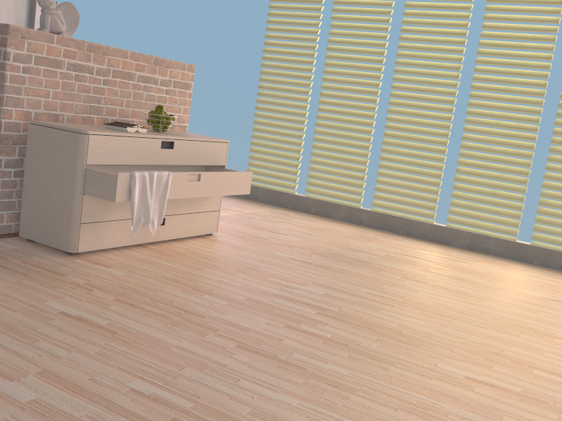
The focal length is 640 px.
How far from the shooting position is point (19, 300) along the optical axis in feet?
7.89

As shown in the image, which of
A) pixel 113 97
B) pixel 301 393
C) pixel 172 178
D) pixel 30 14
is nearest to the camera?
pixel 301 393

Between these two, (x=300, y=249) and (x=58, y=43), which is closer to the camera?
(x=58, y=43)

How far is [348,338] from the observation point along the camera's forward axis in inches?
98.2

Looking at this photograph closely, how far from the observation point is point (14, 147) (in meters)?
3.24

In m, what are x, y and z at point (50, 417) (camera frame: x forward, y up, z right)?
(1.61, -0.51, -0.57)

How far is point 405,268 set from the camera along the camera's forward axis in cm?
389

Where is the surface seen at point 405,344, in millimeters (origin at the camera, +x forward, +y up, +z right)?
(2510, -528, 488)

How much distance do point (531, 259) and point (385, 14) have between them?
2.24m

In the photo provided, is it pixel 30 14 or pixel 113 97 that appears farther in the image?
pixel 30 14

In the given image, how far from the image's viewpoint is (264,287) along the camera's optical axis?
3041 mm

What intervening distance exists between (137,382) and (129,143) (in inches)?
66.2

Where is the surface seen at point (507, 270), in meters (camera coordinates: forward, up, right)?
(4.29, -0.40, 1.52)

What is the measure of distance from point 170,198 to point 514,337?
5.85ft

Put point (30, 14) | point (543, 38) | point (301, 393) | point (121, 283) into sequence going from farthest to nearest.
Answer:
point (30, 14)
point (543, 38)
point (121, 283)
point (301, 393)

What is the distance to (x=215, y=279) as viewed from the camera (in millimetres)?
3060

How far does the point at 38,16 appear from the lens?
729 cm

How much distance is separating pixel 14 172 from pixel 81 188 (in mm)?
454

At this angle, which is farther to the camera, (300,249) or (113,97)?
(300,249)

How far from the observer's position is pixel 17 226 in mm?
3349

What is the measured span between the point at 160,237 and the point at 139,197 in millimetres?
570

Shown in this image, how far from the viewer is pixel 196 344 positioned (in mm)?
2219

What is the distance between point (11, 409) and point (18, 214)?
6.27 ft
